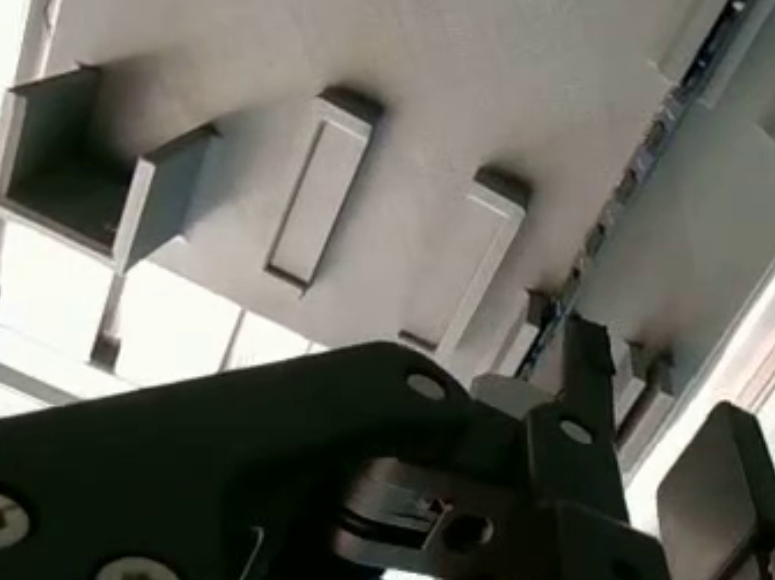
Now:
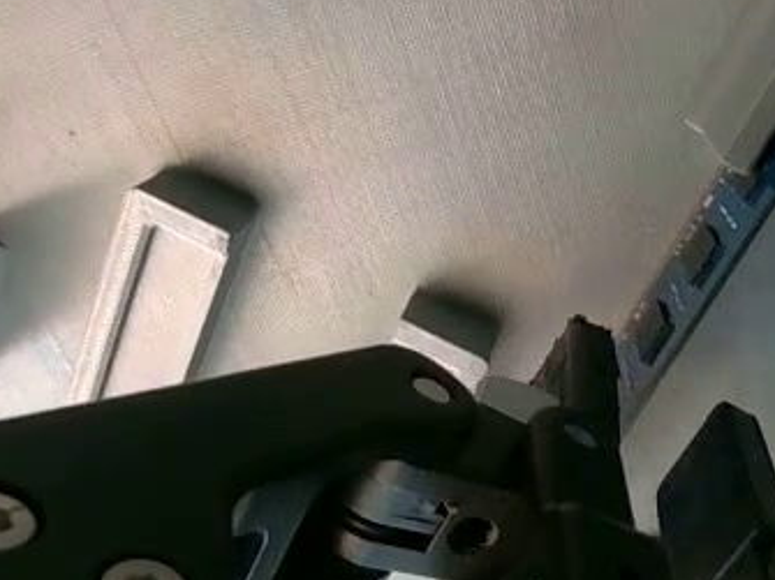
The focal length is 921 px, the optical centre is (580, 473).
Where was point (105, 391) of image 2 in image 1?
[280, 238]
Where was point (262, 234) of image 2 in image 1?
[385, 129]
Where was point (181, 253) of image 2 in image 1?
[339, 138]
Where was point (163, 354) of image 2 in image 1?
[322, 208]
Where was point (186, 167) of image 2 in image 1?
[340, 86]
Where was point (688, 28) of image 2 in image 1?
[647, 2]
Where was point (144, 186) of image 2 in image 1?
[318, 95]
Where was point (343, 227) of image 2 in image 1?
[435, 125]
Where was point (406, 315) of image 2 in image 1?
[472, 184]
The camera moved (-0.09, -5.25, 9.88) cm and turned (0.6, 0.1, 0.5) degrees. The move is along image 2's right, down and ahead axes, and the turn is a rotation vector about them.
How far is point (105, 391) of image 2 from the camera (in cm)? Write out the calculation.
Match in image 1: (280, 238)
Lens distortion: small
With the camera's turn undone = (280, 238) rotated by (-0.6, -0.1, -0.5) degrees = (277, 251)
Parallax in x = 277 − 105 = 172 px
Pixels from centre = 277 − 580 = -303 px
Depth = (focal length × move right − pixels from centre × move ahead) ÷ parallax = (921 × (-0.09) − (-303) × 9.88) ÷ 172 = (-82.89 − (-2993.64)) ÷ 172 = 2910.75 ÷ 172 = 16.9 cm
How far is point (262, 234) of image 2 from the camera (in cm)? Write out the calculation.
Match in image 1: (385, 129)
Lens distortion: small
With the camera's turn undone = (385, 129) rotated by (-0.6, -0.1, -0.5) degrees = (381, 142)
Parallax in x = 381 − 262 = 119 px
Pixels from centre = 381 − 580 = -199 px
Depth = (focal length × move right − pixels from centre × move ahead) ÷ parallax = (921 × (-0.09) − (-199) × 9.88) ÷ 119 = (-82.89 − (-1966.12)) ÷ 119 = 1883.23 ÷ 119 = 15.8 cm
